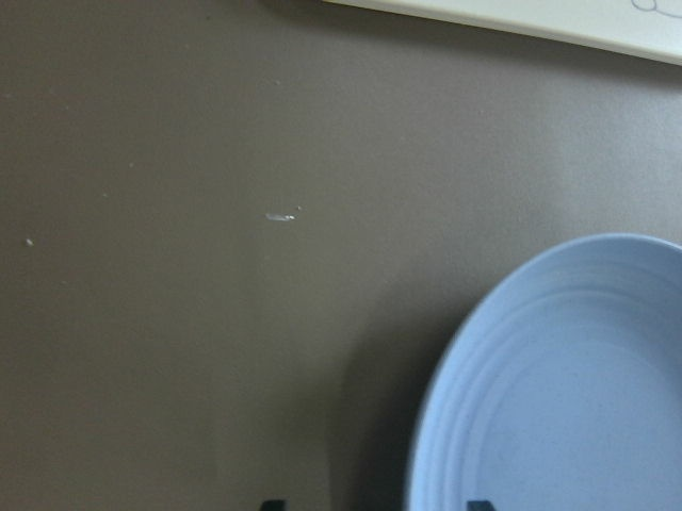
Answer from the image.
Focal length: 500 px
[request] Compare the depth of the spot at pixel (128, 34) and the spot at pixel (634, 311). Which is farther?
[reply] the spot at pixel (634, 311)
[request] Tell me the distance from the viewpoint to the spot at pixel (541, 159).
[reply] 24.1 centimetres
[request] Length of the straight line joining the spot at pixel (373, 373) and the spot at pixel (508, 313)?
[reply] 6.5 centimetres
